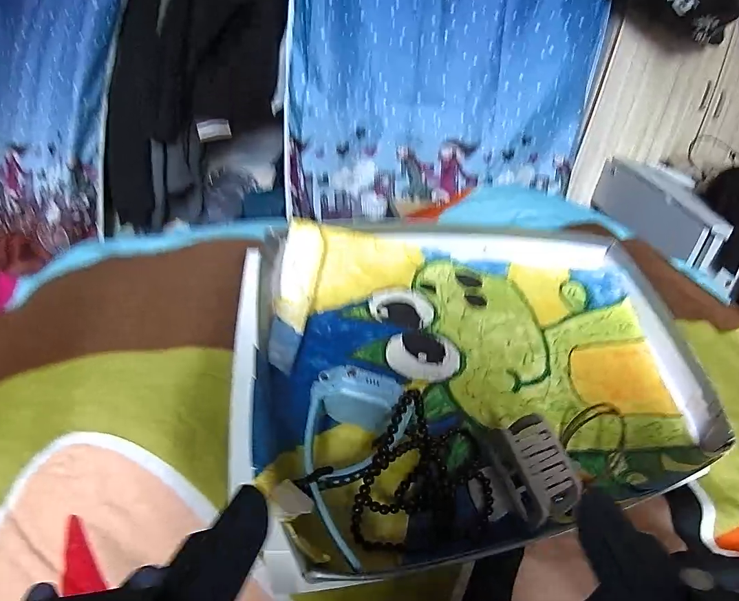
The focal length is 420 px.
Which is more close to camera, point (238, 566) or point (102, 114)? point (238, 566)
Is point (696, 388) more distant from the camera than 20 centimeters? yep
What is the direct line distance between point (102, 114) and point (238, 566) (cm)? around 96.1 centimeters
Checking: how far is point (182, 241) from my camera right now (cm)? around 38.3 centimeters
